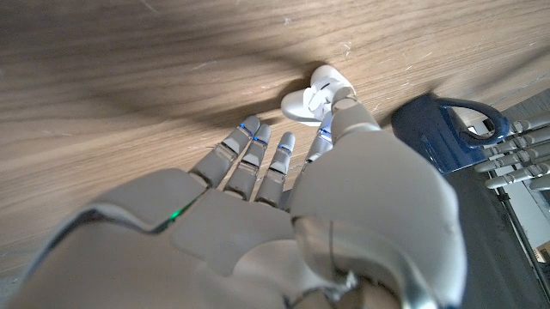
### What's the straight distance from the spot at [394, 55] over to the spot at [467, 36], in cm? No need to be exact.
approx 8 cm

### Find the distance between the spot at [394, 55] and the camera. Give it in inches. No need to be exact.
Its depth is about 7 in.

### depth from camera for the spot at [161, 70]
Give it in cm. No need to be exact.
Somewhere near 11 cm.

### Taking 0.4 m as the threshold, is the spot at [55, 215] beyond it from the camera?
no

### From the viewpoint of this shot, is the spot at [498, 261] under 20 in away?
no

